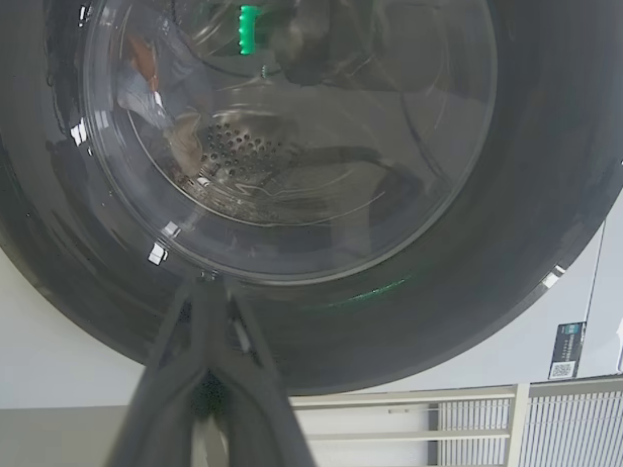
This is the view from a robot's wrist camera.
[request] How far from the camera would you say the spot at pixel <402, 123> is?
[reply] 38.9 cm.
[request] How far away from the viewer does the spot at pixel <250, 198> sit?
[reply] 42.2 cm.
[request] Does the spot at pixel <313, 116> fall at a range of less than 90 cm from the camera? (Y/N)
[reply] Y.
[request] From the camera, how far is the spot at pixel <315, 289>?
[reply] 42.5 cm.
[request] Estimate the camera's range to the spot at pixel <338, 226>.
[reply] 42.1 cm.
[request] Find the distance between the spot at pixel <424, 294> and the camera.
[reply] 41.2 cm.
